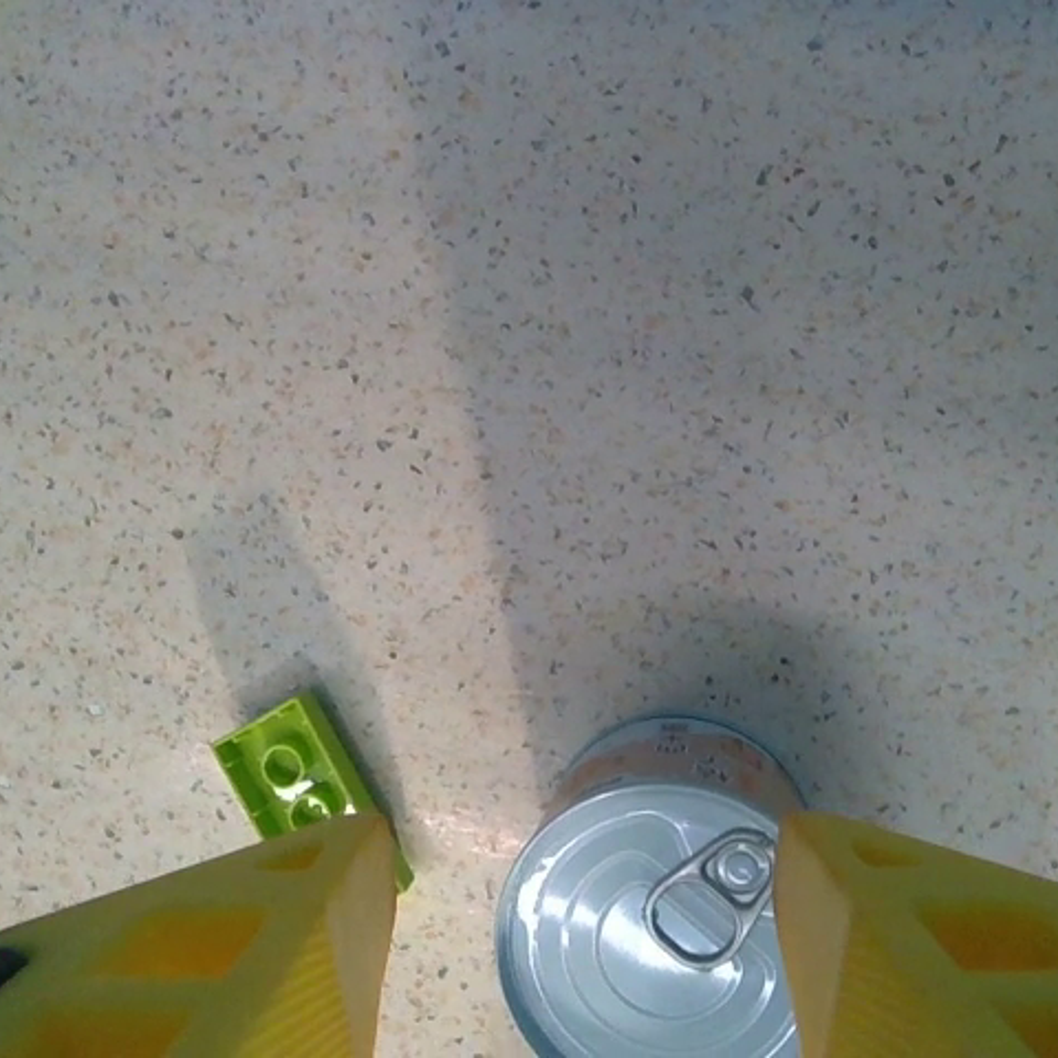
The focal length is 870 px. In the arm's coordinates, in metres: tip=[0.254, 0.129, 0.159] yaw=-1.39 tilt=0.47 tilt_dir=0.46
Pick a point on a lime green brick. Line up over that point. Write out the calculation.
Lime green brick: at (296, 768)
Going straight down, the gripper lands at: (653, 659)
Offset right in the image ≈ -0.103 m
Offset up in the image ≈ -0.032 m
Image right, in the arm's axes = (cos(yaw), sin(yaw)) = (cos(-1.39), sin(-1.39)) = (0.180, -0.984)
Image up, in the arm's axes = (-sin(yaw), cos(yaw)) = (0.984, 0.180)
Move = offset right * image right + offset up * image up = -0.103 * (0.180, -0.984) + (-0.032) * (0.984, 0.180) = (-0.050, 0.096) m
New position = tip + move = (0.254, 0.129) + (-0.050, 0.096) = (0.204, 0.225) m
Distance to move = sqrt((-0.050)^2 + 0.096^2) = 0.108 m
Lined up before the move (within 0.02 m)? 0.108 >= 0.02, so no
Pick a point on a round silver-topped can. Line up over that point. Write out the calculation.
Round silver-topped can: at (655, 915)
Going straight down, the gripper lands at: (653, 659)
Offset right in the image ≈ 0.004 m
Offset up in the image ≈ -0.046 m
Image right, in the arm's axes = (cos(yaw), sin(yaw)) = (cos(-1.39), sin(-1.39)) = (0.180, -0.984)
Image up, in the arm's axes = (-sin(yaw), cos(yaw)) = (0.984, 0.180)
Move = offset right * image right + offset up * image up = 0.004 * (0.180, -0.984) + (-0.046) * (0.984, 0.180) = (-0.045, -0.012) m
New position = tip + move = (0.254, 0.129) + (-0.045, -0.012) = (0.209, 0.117) m
Distance to move = sqrt((-0.045)^2 + (-0.012)^2) = 0.047 m
Lined up before the move (within 0.02 m)? 0.047 >= 0.02, so no
